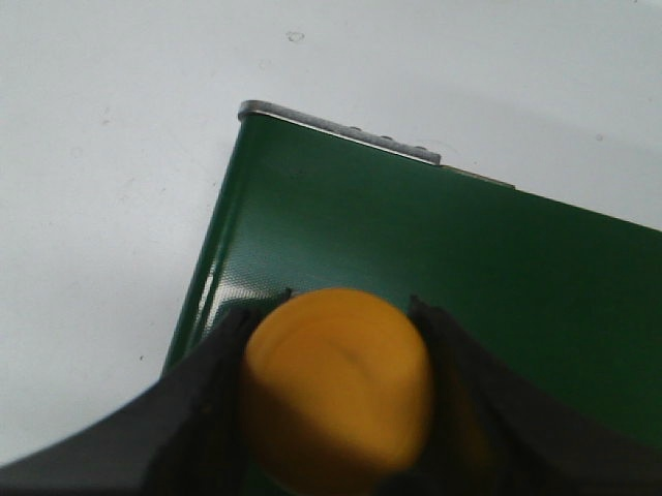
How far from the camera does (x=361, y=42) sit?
28.5 cm

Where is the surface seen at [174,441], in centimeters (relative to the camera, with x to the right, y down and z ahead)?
(-2.1, 2.9, 6.9)

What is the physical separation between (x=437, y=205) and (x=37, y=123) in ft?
0.648

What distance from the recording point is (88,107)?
0.841 ft

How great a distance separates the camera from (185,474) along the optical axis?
0.242ft

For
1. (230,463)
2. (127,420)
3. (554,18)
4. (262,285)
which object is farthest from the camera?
(554,18)

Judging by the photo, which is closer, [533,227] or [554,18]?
[533,227]

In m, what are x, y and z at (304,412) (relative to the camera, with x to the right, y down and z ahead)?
(-0.005, 0.036, 0.099)

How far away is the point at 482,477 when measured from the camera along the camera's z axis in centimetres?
8.0

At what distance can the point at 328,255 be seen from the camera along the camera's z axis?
0.191 meters

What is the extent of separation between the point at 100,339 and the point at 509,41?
27.1 centimetres

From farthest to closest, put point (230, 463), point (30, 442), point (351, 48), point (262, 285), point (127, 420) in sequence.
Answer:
point (351, 48), point (30, 442), point (262, 285), point (230, 463), point (127, 420)

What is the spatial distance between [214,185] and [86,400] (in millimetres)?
115

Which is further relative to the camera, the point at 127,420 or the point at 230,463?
the point at 230,463

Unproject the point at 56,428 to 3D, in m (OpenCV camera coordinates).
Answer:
(-0.123, 0.091, 0.228)

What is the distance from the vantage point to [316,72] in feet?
0.911

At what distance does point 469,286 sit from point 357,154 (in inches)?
2.63

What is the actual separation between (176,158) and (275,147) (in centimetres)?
8.5

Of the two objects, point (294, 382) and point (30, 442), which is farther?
point (30, 442)

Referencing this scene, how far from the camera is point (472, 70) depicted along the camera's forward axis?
29.1cm

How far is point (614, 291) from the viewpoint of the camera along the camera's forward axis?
203 millimetres

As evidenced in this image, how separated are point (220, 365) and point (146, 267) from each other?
167 mm

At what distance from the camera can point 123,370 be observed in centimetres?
23.6
